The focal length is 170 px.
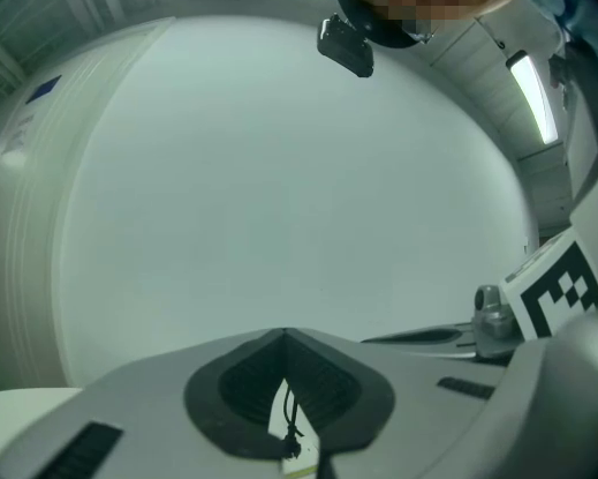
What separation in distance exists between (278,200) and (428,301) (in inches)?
19.77

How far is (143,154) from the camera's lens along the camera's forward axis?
28.2 centimetres

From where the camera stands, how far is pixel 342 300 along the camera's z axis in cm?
36.7

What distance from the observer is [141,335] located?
0.252 meters

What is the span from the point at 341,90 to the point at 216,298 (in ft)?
2.095

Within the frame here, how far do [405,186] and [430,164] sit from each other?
176 millimetres

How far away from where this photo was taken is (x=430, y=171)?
480 millimetres

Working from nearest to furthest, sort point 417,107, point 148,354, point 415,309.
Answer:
point 148,354
point 415,309
point 417,107

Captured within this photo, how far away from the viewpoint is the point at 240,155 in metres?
0.337

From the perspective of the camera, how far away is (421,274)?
1.420ft

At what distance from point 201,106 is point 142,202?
26.5cm

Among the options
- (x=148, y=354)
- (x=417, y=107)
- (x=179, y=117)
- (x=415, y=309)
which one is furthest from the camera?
(x=417, y=107)

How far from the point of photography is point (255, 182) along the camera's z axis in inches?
13.40

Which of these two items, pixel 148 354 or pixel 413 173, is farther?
pixel 413 173

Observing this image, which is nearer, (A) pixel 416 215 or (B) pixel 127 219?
(B) pixel 127 219

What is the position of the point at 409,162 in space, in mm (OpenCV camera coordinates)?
(332, -230, 457)

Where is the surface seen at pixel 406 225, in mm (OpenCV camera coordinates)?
(285, -38, 430)

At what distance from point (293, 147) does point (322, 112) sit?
0.476 ft

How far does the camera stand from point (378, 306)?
1.278ft

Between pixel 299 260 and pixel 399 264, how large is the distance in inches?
10.41

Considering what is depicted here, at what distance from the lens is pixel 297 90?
388 mm

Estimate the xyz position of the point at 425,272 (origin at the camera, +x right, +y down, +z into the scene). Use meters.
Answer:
(0.362, 0.092, 0.438)
